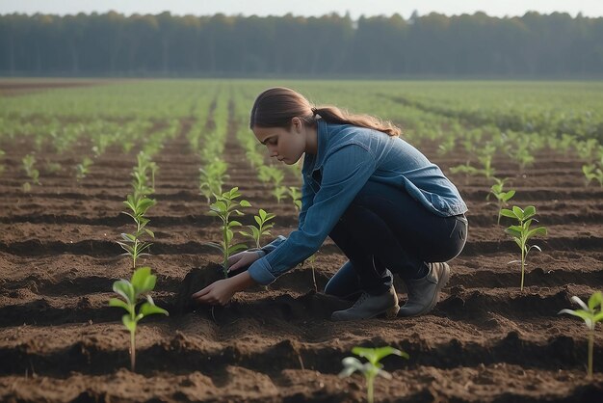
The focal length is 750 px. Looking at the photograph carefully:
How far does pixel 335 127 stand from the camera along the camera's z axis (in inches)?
149

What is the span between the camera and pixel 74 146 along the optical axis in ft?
42.1

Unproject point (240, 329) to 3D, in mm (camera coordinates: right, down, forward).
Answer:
(-303, 632, 3723)

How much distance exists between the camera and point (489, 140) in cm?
1427

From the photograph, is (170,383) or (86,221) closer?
(170,383)

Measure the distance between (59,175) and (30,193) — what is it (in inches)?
53.3

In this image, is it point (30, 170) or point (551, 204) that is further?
point (30, 170)

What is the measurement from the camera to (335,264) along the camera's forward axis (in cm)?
529

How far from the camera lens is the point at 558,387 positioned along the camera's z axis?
9.53 feet

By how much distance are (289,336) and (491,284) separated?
1.67 m

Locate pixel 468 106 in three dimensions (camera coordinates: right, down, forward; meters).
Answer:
(5.09, -2.89, 22.92)

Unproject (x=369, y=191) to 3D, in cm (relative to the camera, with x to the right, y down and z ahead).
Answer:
(34, -5, 375)

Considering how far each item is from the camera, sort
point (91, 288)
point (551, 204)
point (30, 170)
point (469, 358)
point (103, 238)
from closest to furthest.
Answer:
point (469, 358), point (91, 288), point (103, 238), point (551, 204), point (30, 170)

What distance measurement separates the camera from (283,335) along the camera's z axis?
3.68 metres

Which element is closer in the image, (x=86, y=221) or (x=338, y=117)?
(x=338, y=117)

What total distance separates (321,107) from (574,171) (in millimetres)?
6467

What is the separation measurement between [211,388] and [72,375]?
606mm

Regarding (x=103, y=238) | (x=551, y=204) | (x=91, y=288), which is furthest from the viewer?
(x=551, y=204)

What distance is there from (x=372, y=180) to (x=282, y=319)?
86cm

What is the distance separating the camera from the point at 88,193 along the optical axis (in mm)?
7926

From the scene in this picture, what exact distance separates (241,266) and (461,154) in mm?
8211

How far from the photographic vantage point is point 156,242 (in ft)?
18.7

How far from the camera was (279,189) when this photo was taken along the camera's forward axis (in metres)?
7.09
